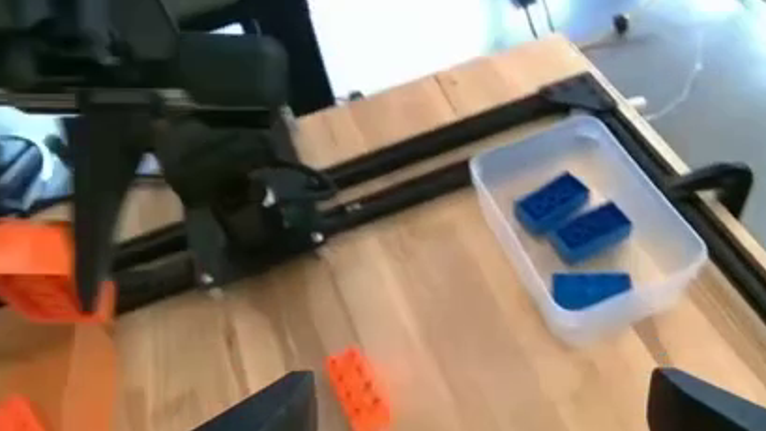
I need the distance from the fingertips to the orange-red studded plastic brick near (351, 375). Reply in plain English.
Answer: 14.9 inches away.
